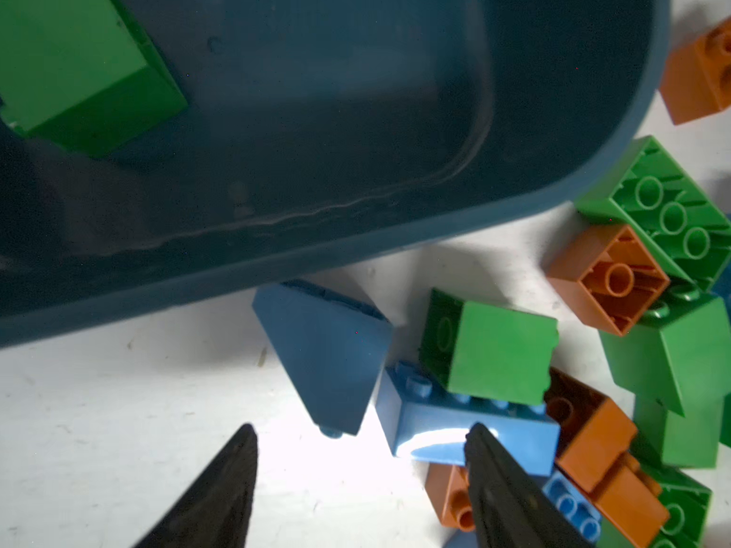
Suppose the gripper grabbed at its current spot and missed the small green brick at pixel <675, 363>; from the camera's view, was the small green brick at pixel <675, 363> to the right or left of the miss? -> Right.
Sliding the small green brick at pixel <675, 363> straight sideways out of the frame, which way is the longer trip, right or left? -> Left.
